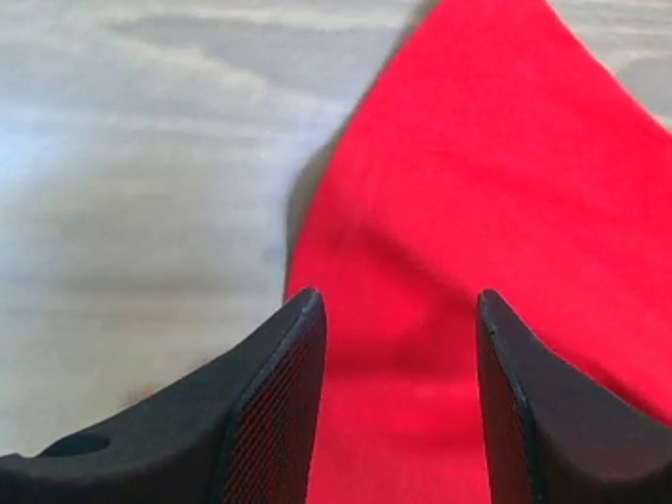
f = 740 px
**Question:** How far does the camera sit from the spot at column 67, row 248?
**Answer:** Around 0.243 m.

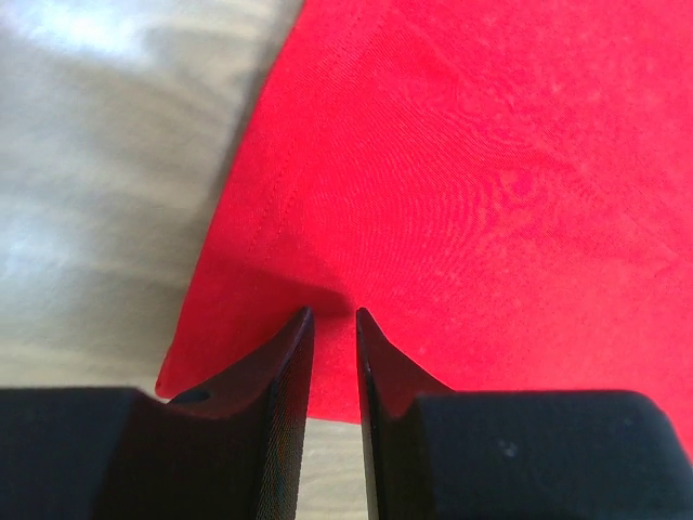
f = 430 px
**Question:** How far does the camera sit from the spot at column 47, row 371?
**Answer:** Around 0.127 m.

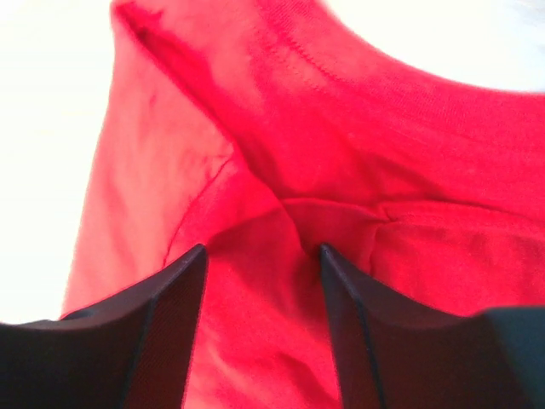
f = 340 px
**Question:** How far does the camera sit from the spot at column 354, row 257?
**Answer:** Around 0.141 m.

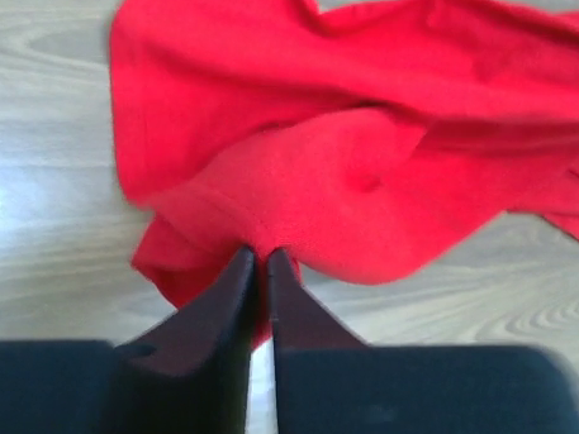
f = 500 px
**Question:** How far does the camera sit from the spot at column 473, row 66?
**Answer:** Around 0.368 m.

